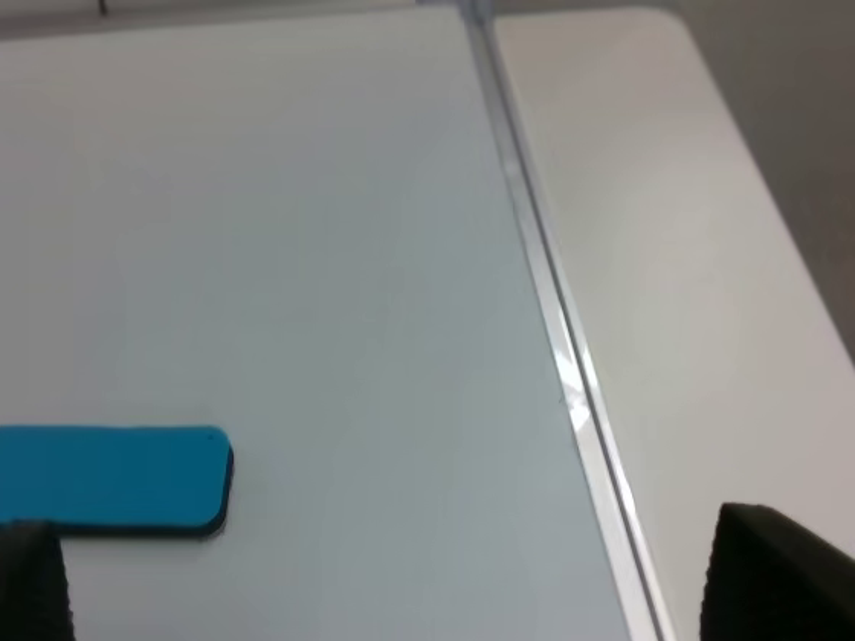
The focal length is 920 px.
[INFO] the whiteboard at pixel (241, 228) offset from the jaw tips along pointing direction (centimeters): 37.8
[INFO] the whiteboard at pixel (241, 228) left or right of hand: left
